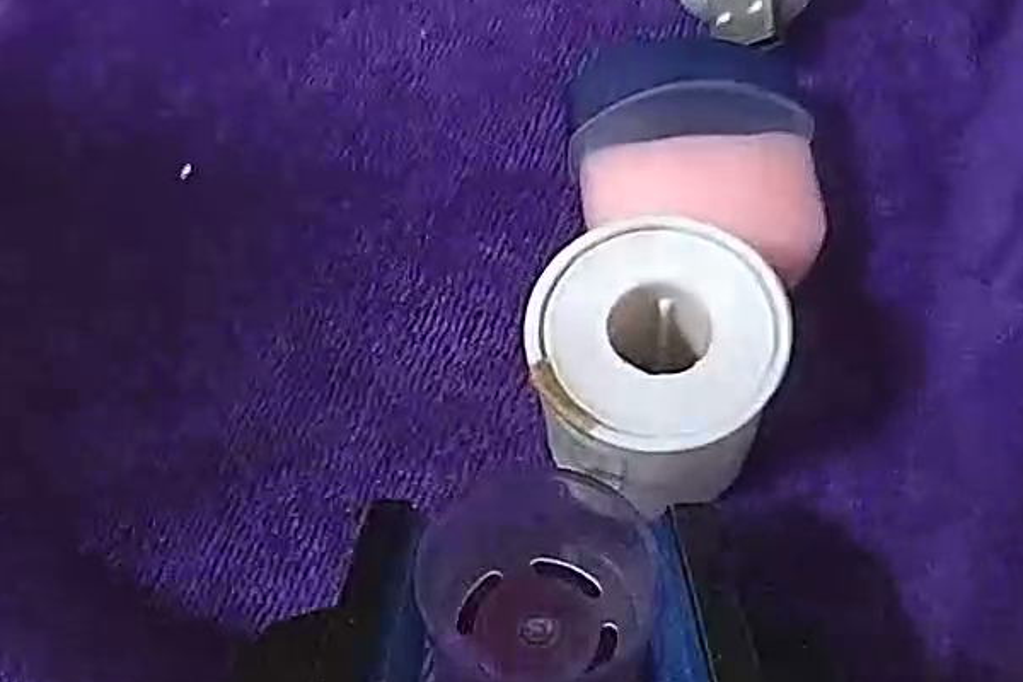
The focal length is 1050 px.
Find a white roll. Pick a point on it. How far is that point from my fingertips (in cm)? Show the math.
Where the fingertips would meet: at (547, 556), depth ≈ 12.9 cm
White roll: at (653, 326), depth ≈ 12.5 cm
Forward = object depth - fingertip depth = 12.5 - 12.9 = -0.4 cm
Right of the fingertips ≈ 1.3 cm
Down from the fingertips ≈ -2.9 cm
Distance = sqrt(forward^2 + right^2 + down^2) = sqrt((-0.4)^2 + 1.3^2 + (-2.9)^2) = 3.2 cm
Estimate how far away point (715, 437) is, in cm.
11.1
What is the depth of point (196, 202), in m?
0.169
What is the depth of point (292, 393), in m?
0.151
